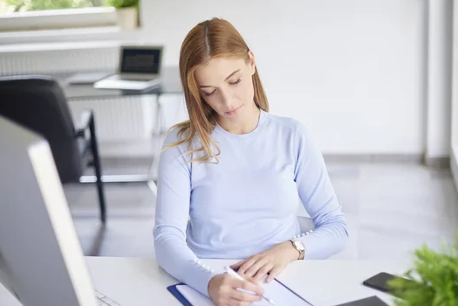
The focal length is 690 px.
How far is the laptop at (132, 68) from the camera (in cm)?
372.5
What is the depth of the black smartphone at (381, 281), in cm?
137.2
